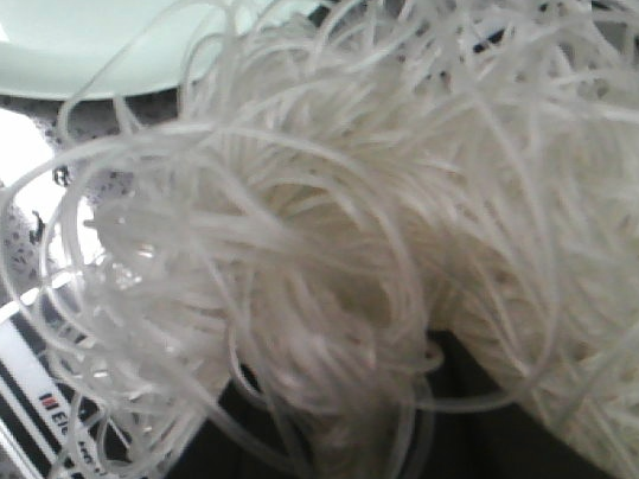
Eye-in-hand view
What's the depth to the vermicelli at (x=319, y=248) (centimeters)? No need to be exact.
About 11 centimeters.
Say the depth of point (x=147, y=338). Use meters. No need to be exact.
About 0.11 meters.
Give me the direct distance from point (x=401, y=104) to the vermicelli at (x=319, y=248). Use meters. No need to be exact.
About 0.04 meters.
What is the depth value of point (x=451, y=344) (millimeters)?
About 98 millimeters.
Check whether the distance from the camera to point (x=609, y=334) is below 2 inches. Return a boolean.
False
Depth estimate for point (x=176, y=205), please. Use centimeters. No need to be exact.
About 11 centimeters.
